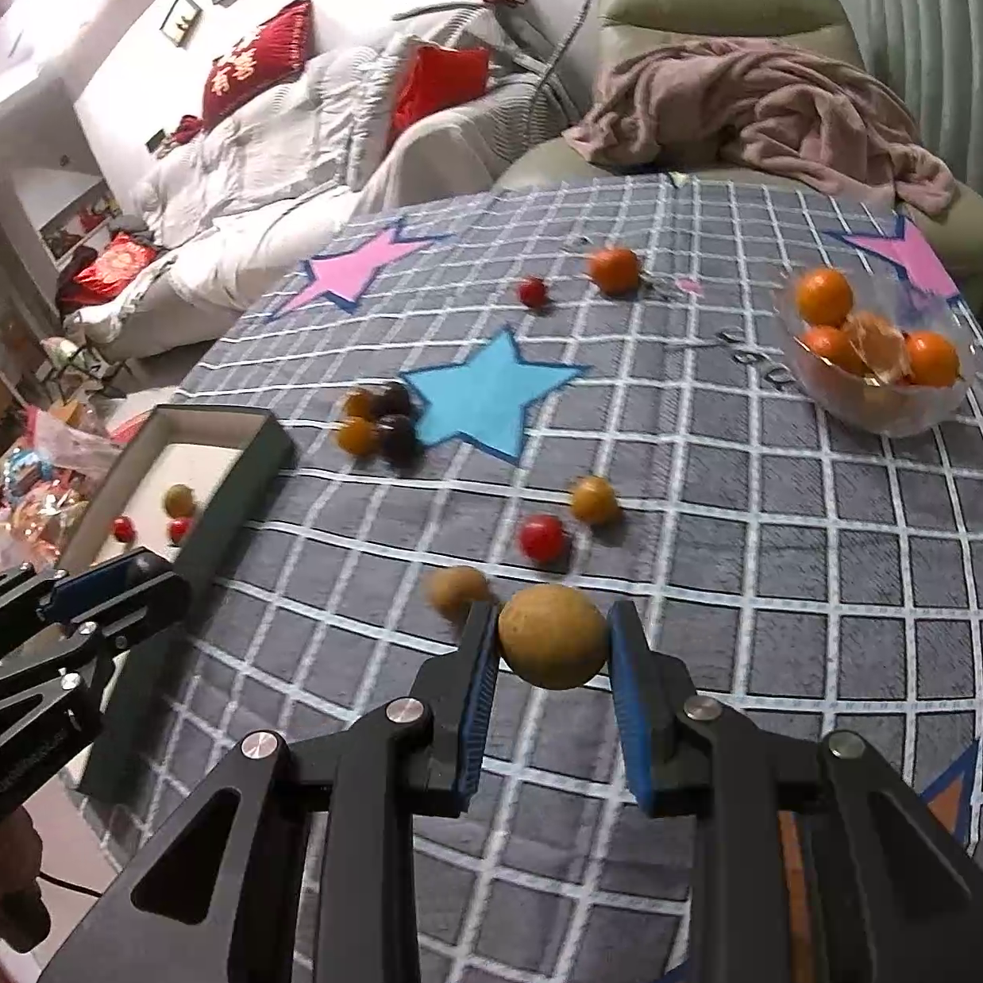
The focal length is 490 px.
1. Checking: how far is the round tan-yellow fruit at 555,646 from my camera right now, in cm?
10.5 centimetres.
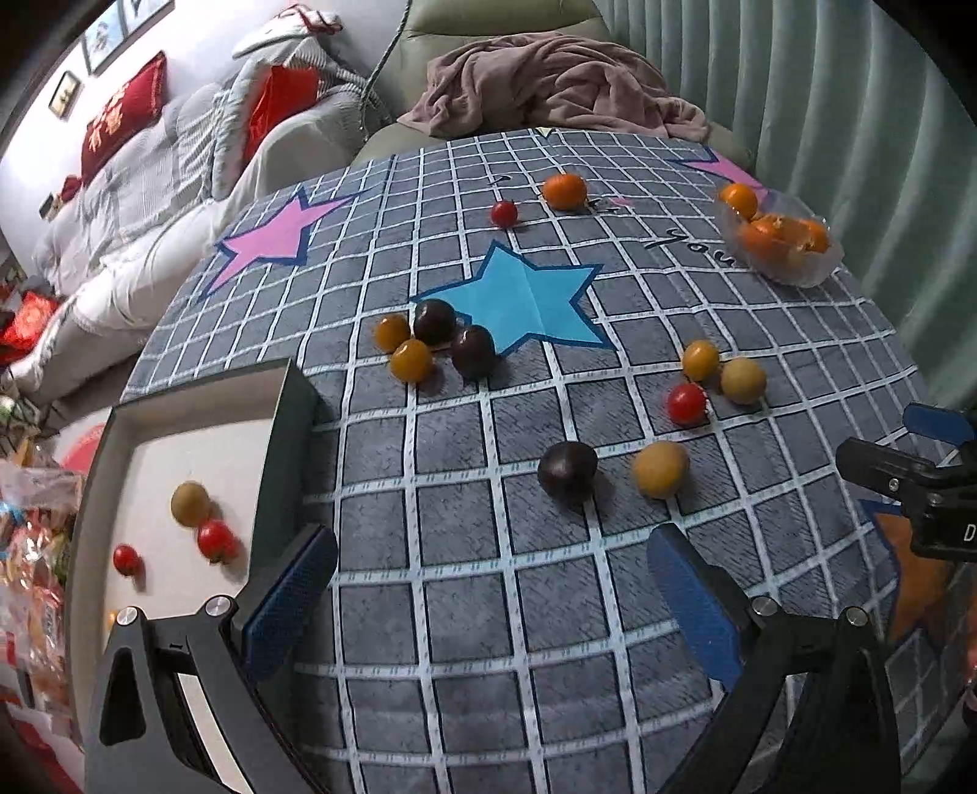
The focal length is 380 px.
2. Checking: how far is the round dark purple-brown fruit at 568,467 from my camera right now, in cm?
15.0 centimetres.
